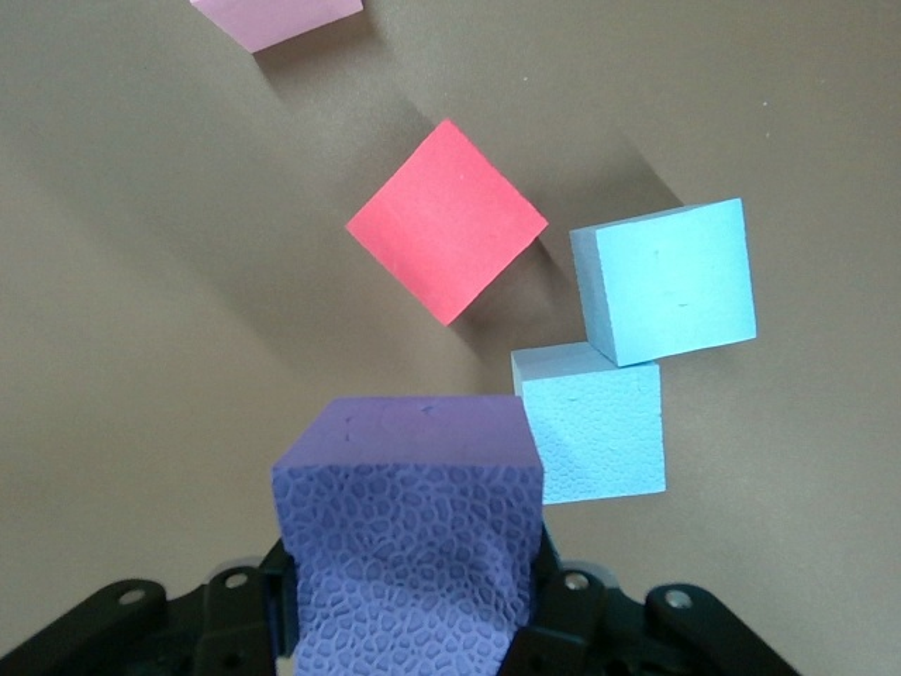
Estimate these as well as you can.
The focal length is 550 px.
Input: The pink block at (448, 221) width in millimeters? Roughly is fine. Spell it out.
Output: sixty millimetres
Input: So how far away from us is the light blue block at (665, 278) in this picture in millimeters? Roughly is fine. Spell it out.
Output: two hundred twenty-eight millimetres
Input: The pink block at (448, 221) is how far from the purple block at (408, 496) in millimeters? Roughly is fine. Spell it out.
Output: one hundred thirty-four millimetres
